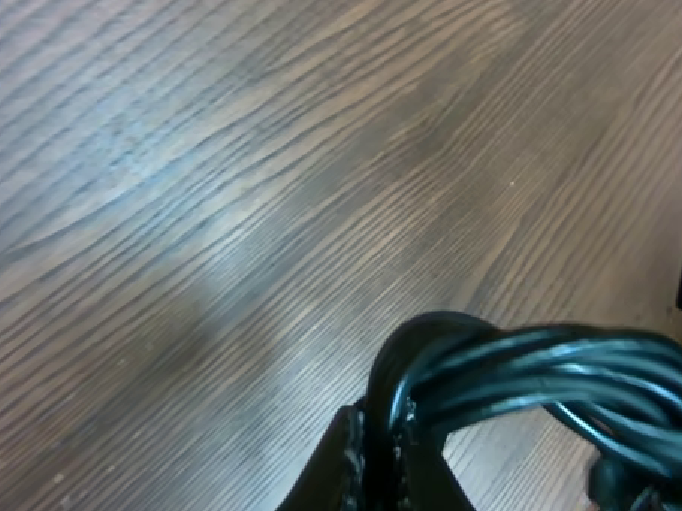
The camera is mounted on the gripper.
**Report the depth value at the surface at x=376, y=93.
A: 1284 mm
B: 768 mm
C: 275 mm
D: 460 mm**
C

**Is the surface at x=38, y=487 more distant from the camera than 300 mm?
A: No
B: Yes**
A

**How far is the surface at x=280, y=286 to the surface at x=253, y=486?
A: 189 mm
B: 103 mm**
B

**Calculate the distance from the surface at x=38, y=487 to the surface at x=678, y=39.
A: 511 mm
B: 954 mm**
A

